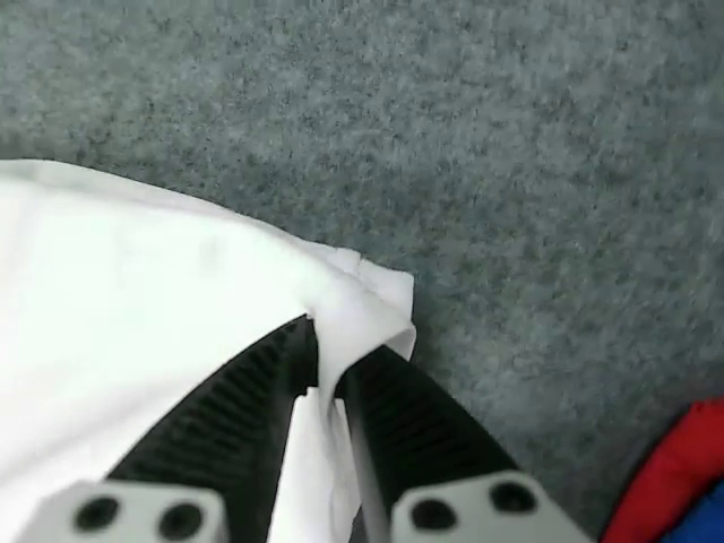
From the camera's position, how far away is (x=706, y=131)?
18.8cm

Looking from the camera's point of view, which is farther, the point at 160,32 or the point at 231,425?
the point at 160,32

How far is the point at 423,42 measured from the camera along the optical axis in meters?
0.178

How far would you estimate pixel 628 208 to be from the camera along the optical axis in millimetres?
190

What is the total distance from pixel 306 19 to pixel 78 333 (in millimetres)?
127

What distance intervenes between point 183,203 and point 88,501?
0.106 meters

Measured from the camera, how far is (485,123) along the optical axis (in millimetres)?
182

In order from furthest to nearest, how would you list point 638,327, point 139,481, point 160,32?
point 638,327 → point 160,32 → point 139,481

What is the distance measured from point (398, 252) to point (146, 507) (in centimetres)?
12.9

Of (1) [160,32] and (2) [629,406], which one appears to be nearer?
(1) [160,32]

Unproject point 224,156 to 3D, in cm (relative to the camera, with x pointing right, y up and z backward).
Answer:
(-4.6, 3.7, -17.9)

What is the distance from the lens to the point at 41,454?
164 mm

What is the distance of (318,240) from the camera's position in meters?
0.184

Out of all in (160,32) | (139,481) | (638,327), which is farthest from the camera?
(638,327)

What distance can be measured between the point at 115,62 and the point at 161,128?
0.025 m

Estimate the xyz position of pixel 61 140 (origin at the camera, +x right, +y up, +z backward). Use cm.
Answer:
(-10.0, 4.2, -17.5)

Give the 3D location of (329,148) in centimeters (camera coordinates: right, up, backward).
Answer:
(-0.9, 4.1, -18.0)

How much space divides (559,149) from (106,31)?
161 mm

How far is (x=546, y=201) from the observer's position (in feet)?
0.615

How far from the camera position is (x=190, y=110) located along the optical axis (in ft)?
0.577

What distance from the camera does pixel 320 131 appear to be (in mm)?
179

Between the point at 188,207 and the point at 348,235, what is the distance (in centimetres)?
5.6

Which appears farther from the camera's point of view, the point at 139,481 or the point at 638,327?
the point at 638,327
